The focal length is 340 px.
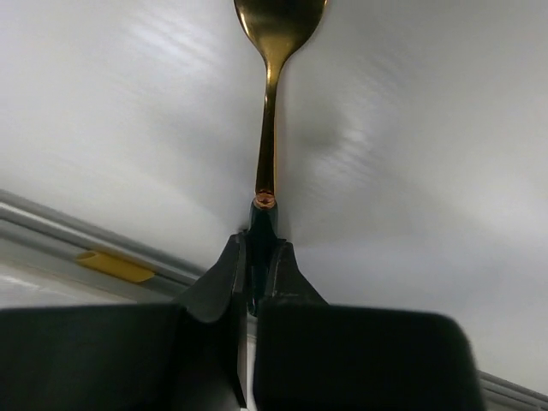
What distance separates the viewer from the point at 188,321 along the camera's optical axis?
0.136 ft

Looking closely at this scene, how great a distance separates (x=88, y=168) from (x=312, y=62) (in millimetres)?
95

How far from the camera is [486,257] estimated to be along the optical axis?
158 mm

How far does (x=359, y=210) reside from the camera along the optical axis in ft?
0.464

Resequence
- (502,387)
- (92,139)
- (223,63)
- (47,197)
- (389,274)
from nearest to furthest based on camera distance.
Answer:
(223,63), (92,139), (47,197), (389,274), (502,387)

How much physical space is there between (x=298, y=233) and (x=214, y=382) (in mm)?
95

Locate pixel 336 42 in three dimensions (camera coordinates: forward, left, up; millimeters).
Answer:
(96, -18, 48)

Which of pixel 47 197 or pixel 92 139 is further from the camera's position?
pixel 47 197

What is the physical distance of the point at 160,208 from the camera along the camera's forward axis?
146mm

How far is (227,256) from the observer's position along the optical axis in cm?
11.8

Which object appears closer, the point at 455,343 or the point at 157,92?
the point at 455,343

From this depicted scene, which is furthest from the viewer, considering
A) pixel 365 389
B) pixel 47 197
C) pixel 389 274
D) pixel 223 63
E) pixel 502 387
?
pixel 502 387

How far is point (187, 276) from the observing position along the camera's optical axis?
0.180m

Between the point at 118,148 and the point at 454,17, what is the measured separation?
11.7cm

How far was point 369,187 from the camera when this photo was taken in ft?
0.436

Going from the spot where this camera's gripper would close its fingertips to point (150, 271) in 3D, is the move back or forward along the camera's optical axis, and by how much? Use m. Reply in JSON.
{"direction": "forward", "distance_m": 0.030}

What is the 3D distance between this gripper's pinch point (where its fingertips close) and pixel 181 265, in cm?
5.1

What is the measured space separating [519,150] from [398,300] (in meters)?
0.101

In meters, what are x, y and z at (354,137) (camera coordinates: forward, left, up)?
(0.118, -0.028, 0.025)

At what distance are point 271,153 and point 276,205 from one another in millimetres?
22

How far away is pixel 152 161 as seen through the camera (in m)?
0.129

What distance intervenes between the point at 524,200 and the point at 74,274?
215 millimetres

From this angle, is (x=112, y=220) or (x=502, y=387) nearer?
(x=112, y=220)

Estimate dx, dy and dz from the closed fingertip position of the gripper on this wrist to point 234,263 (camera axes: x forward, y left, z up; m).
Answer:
(-0.039, 0.007, -0.001)

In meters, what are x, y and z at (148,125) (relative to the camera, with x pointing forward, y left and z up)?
(0.118, 0.044, 0.029)

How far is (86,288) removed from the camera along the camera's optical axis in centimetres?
18.0

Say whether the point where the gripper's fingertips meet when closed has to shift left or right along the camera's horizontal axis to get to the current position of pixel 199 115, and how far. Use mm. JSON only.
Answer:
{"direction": "left", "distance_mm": 19}
